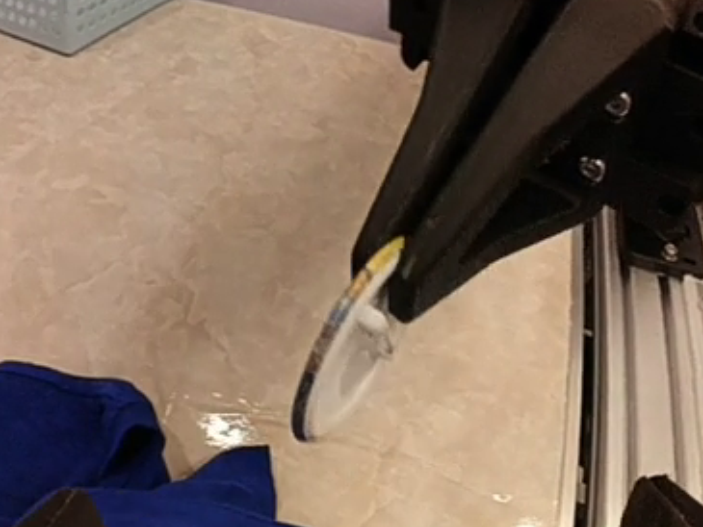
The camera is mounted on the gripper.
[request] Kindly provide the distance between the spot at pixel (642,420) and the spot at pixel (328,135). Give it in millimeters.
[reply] 299
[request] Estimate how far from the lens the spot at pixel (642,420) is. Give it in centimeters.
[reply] 34.4
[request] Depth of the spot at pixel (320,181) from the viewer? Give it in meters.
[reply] 0.458
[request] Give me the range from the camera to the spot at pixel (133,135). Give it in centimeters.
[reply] 46.7
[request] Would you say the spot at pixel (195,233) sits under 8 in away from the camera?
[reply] No
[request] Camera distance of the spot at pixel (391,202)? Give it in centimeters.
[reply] 11.9
